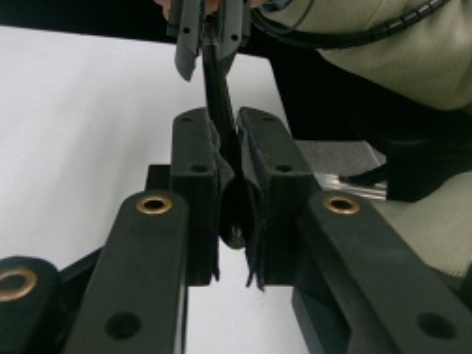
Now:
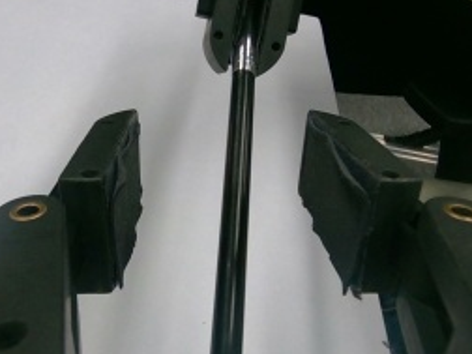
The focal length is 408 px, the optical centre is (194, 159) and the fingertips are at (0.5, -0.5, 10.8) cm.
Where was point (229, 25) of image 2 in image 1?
[194, 23]
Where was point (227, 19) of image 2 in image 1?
[192, 18]
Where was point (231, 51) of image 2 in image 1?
[197, 45]
